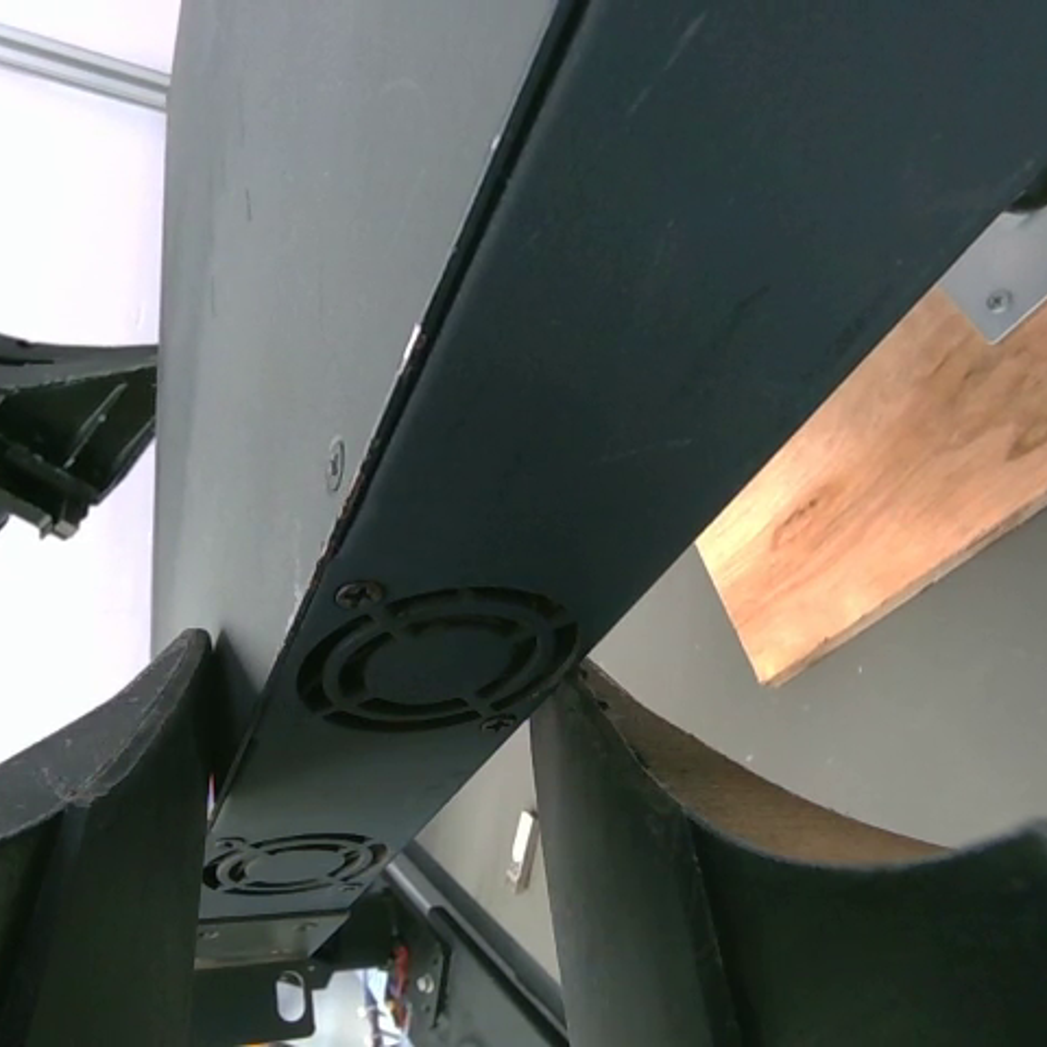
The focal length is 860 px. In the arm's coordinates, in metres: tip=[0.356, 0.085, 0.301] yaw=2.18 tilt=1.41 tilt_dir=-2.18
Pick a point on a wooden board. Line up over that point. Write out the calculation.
Wooden board: at (954, 435)
Spot straight below the gripper: right of the picture
Error right in the picture ≈ -0.047 m
Error up in the picture ≈ 0.117 m
Picture right, in the arm's axes = (cos(yaw), sin(yaw)) = (cos(2.18), sin(2.18)) = (-0.572, 0.820)
Picture up, in the arm's axes = (-sin(yaw), cos(yaw)) = (-0.820, -0.572)
Move = error right · picture right + error up · picture up = -0.047 · (-0.572, 0.820) + 0.117 · (-0.820, -0.572) = (-0.069, -0.105) m
Target = tip + move = (0.356, 0.085) + (-0.069, -0.105) = (0.287, -0.020) m
Distance to move = √((-0.069)² + (-0.105)²) = 0.126 m
Already lined up (within 0.02 m)? 0.126 ≥ 0.02, so no
